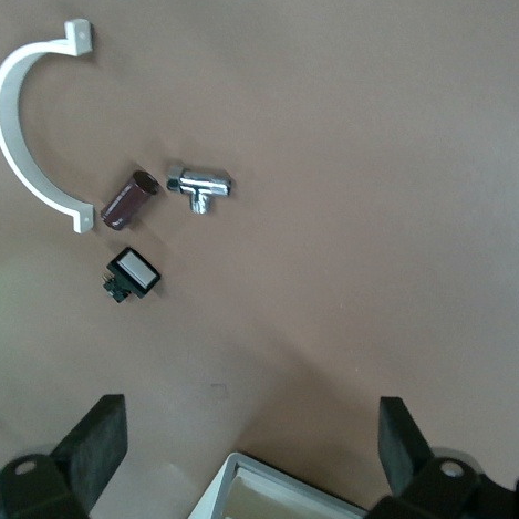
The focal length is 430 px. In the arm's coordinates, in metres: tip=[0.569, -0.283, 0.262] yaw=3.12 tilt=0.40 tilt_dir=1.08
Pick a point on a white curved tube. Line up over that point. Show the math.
White curved tube: at (13, 70)
Spot straight below the gripper: (320, 203)
Offset right in the picture ≈ -0.277 m
Offset up in the picture ≈ 0.119 m
Picture right, in the arm's axes = (cos(yaw), sin(yaw)) = (cos(3.12), sin(3.12)) = (-1.000, 0.022)
Picture up, in the arm's axes = (-sin(yaw), cos(yaw)) = (-0.022, -1.000)
Move = offset right · picture right + offset up · picture up = -0.277 · (-1.000, 0.022) + 0.119 · (-0.022, -1.000) = (0.274, -0.125) m
Target = tip + move = (0.569, -0.283) + (0.274, -0.125) = (0.843, -0.408) m
Length of the move = √(0.274² + (-0.125)²) = 0.301 m
Already lined up (within 0.02 m)? 0.301 ≥ 0.02, so no
